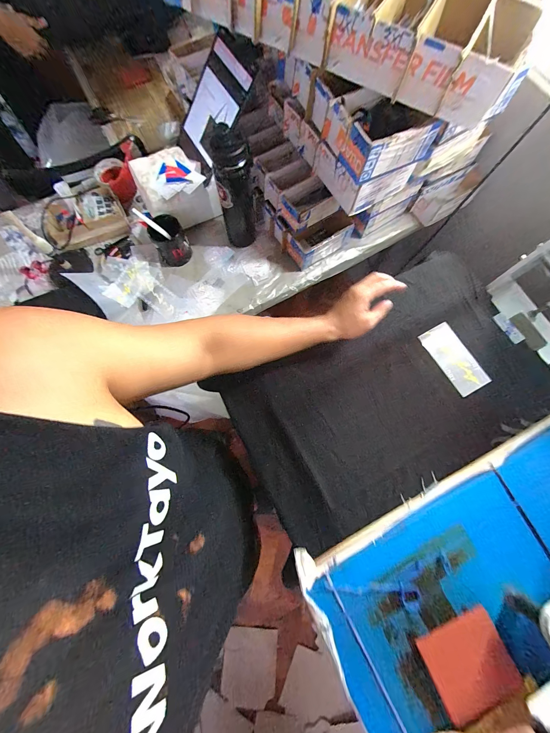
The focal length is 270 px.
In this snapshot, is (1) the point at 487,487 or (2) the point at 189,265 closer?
(1) the point at 487,487

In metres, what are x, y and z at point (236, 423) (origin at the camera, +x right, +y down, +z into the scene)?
(-0.077, 0.114, 0.548)

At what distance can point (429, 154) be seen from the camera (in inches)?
21.64

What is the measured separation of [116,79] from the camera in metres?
1.131

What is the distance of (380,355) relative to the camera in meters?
0.534

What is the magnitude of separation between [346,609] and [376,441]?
255mm

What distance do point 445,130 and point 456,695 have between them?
0.842 meters

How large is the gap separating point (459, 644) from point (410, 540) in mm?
112

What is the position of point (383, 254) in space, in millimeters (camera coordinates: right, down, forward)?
(350, -364, 890)

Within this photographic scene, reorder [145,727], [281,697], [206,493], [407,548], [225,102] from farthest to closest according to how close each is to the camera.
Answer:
[281,697], [225,102], [206,493], [407,548], [145,727]

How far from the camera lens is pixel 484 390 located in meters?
0.520

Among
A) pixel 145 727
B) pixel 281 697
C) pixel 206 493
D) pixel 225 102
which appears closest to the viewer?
pixel 145 727

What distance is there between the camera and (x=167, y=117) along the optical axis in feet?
3.242

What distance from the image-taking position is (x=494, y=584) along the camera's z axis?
33.7cm

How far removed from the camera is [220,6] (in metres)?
0.506

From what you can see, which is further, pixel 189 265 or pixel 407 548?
pixel 189 265

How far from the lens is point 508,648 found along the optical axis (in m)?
0.311

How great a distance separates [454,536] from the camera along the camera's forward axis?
13.82 inches

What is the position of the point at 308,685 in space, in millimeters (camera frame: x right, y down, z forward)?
(138, 1331, 1145)

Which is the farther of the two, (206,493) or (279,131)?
(279,131)

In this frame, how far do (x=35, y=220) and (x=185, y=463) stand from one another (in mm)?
822

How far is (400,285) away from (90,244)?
0.799 metres

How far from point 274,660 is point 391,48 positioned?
6.306 ft
